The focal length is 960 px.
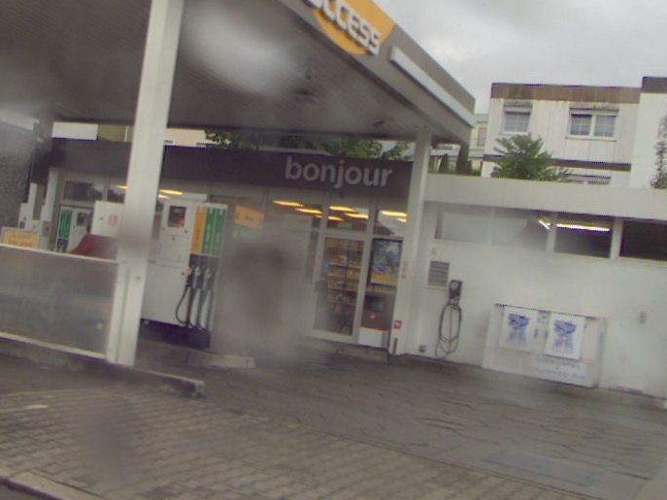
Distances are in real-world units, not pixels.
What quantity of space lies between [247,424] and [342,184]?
11.3 meters

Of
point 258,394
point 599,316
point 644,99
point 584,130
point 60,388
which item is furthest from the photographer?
point 584,130

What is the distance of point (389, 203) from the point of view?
19719 mm

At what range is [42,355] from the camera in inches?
389

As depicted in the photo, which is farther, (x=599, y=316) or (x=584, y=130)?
(x=584, y=130)

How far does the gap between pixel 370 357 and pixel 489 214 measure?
3455mm

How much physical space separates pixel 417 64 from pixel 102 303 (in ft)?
25.7

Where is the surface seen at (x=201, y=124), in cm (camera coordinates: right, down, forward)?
(-297, -268, 2111)

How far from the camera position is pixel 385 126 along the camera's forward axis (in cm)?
1872

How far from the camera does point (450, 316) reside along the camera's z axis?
19016 mm

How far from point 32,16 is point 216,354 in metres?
5.59

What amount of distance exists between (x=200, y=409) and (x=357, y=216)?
13.9 meters

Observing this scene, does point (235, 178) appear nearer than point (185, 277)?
No

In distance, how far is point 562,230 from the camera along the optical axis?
21387mm

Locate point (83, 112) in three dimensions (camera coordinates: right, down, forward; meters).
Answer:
(-5.74, -3.06, 21.34)

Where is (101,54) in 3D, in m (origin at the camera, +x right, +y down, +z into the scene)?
(-3.91, -3.17, 15.69)

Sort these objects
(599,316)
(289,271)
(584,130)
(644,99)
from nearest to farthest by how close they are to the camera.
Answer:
(599,316)
(289,271)
(644,99)
(584,130)

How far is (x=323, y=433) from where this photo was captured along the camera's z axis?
8550 millimetres

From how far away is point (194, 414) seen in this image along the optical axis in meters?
8.50

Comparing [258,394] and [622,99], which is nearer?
[258,394]

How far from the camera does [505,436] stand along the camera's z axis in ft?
35.5

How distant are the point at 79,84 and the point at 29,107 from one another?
149 inches

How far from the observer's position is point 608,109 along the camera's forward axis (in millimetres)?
41744
